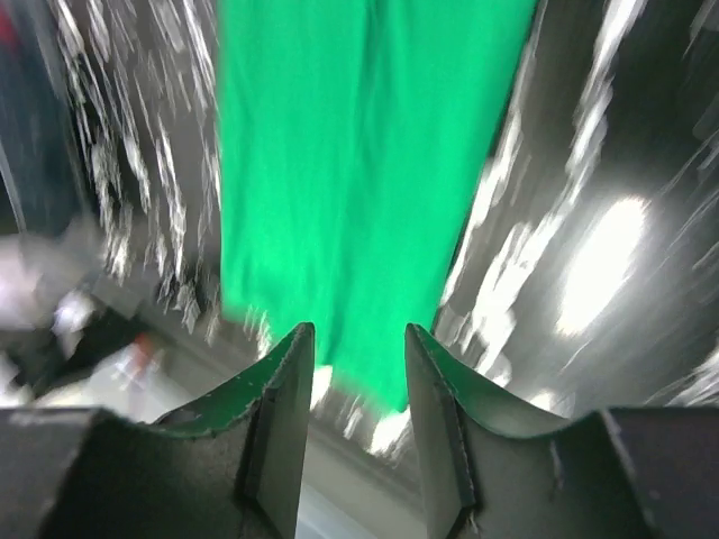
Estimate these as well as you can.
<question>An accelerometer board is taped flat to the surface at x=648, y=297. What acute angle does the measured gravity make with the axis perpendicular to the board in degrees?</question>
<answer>0</answer>
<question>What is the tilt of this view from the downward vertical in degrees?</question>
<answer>44</answer>
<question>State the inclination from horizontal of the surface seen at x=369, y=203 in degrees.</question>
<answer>1</answer>
